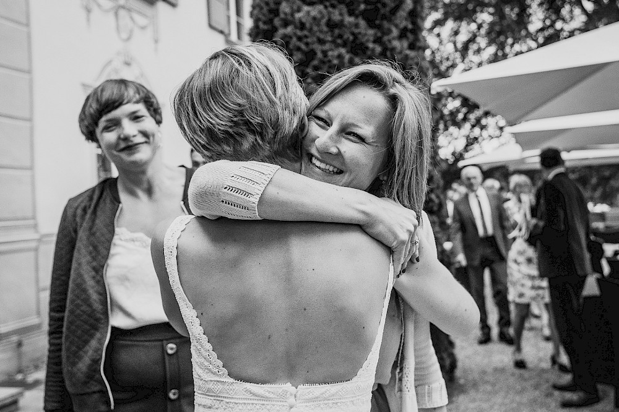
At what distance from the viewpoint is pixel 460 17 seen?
54.6 feet

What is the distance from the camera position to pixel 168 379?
2117mm

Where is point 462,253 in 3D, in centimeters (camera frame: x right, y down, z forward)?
(210, 66, 782)

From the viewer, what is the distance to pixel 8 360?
431cm

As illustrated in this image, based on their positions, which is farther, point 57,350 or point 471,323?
point 57,350

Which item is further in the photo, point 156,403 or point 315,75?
point 315,75

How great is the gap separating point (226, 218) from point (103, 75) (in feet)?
15.5

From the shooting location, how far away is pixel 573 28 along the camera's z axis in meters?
15.2

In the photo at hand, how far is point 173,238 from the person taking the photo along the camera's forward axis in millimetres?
1269

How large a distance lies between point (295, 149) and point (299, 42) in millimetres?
2140

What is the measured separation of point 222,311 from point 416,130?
2.05 ft

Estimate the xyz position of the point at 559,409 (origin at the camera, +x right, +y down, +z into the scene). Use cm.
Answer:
(220, 179, 498)

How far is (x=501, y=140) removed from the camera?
2084cm

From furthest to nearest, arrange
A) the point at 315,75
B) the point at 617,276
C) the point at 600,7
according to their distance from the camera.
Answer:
the point at 600,7 → the point at 617,276 → the point at 315,75

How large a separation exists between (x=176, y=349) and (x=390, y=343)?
38.1 inches

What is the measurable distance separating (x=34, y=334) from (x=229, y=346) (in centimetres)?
395

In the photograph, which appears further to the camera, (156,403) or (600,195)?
(600,195)

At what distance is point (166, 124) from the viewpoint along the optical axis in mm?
6188

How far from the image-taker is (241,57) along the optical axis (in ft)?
4.10

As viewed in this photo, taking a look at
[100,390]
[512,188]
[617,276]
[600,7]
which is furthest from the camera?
[600,7]

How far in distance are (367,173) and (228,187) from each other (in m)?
0.40

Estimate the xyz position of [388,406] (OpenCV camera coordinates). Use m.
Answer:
(0.22, 0.56, 1.59)

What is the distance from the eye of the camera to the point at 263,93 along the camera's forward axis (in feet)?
3.97
